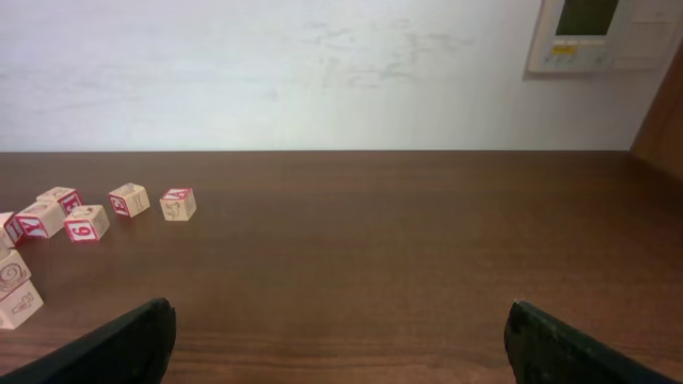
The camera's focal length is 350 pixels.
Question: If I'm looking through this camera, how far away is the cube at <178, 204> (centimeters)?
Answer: 42.3 cm

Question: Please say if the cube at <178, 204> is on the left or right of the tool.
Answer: left

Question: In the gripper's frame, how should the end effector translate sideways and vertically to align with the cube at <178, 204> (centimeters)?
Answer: left by 19.8 cm; down by 11.9 cm

